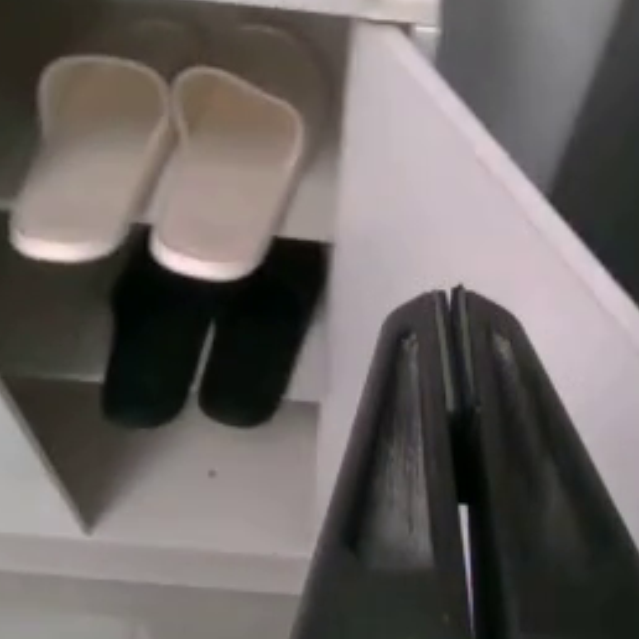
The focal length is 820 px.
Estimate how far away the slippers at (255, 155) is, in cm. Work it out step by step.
Real span ≈ 9.2 cm
Edges: (176, 145), (304, 162)
Span in pixels = √((304 − 176)² + (162 − 145)²) = 129 px
Depth = focal length × real span / span in pixels = 820 × 9.2 / 129 = 58.5 cm
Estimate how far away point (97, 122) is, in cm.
58.8
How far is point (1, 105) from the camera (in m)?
0.607
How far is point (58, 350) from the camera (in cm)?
78.2
